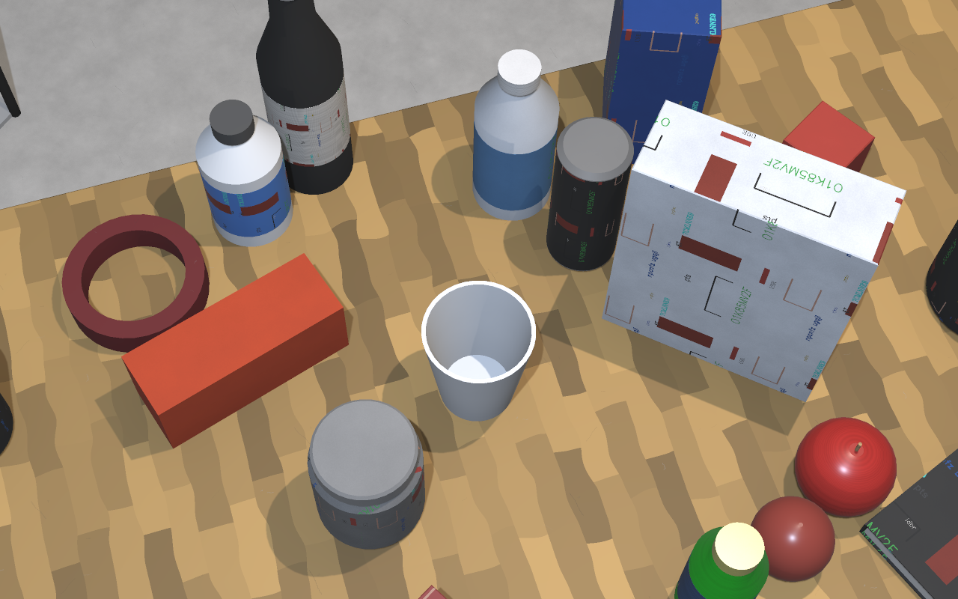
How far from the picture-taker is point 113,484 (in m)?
1.017

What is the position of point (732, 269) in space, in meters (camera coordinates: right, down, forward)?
(0.165, -0.020, 0.949)

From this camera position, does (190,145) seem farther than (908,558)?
Yes

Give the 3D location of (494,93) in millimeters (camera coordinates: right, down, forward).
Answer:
(11, -144, 1019)

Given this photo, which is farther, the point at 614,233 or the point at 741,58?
the point at 741,58

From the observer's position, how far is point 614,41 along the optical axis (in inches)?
42.66

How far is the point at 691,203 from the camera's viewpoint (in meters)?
0.906

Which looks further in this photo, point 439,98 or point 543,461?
point 439,98

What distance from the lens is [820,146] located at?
1.100m

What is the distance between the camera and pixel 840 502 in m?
0.974

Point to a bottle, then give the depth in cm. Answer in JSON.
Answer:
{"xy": [244, 175], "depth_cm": 102.8}

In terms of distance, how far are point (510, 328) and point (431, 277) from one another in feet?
0.347

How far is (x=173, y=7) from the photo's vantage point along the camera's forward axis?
92.30 inches

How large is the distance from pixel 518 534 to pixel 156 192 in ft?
1.281

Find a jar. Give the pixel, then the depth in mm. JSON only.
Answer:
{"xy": [367, 474], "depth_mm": 922}

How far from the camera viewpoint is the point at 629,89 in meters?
1.062

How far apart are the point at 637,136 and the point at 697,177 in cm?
21.9

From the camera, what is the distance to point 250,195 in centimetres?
104.5

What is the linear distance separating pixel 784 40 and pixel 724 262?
1.110ft
